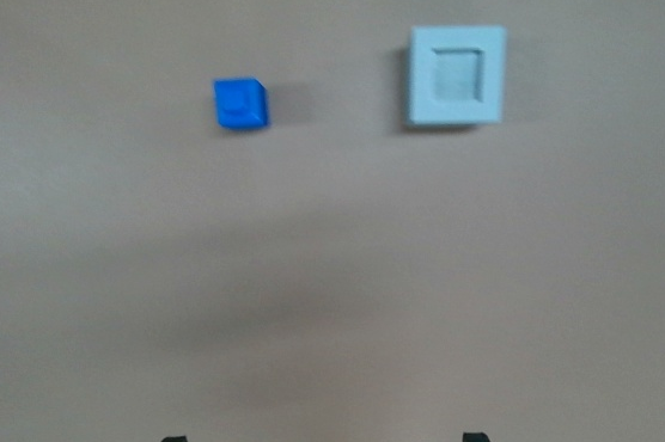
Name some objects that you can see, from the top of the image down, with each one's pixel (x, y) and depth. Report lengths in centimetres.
light blue square block: [456, 75]; 46.6 cm
blue cube: [242, 103]; 46.4 cm

